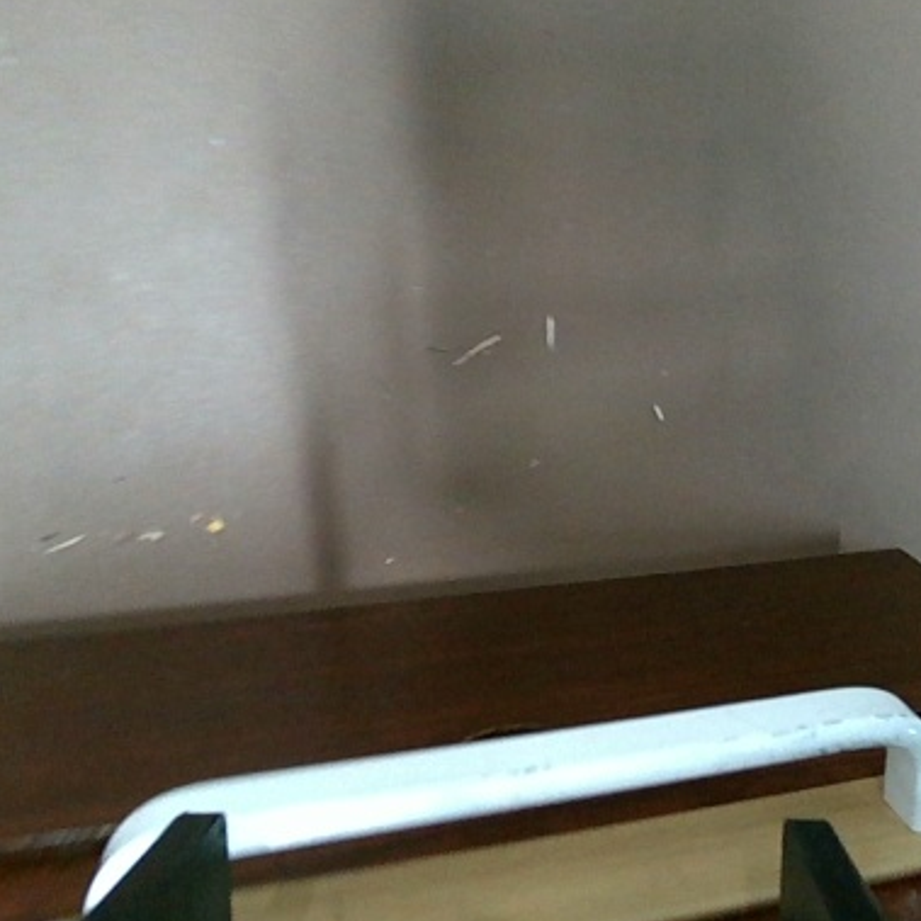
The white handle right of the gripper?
No.
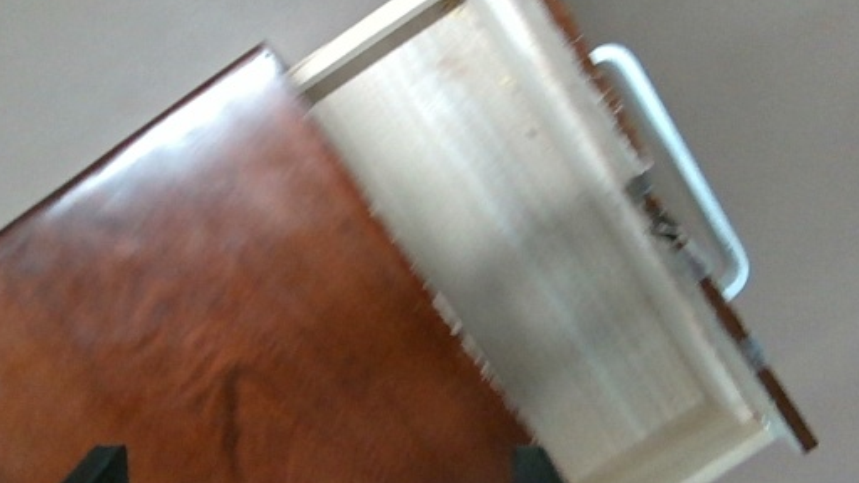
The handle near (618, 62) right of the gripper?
Yes.
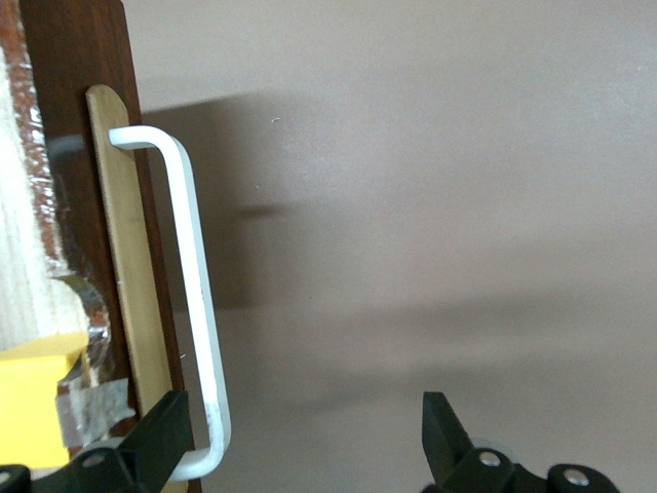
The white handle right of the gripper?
No.
